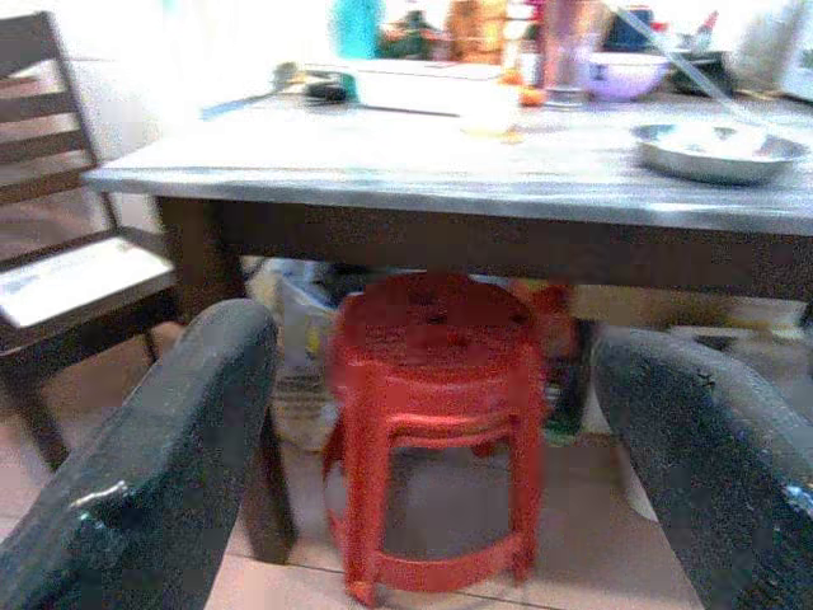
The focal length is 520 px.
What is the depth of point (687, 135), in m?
0.56
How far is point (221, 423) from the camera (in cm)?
7.2
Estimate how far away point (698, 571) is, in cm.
7.5
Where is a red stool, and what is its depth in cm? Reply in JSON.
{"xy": [435, 383], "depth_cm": 64.6}
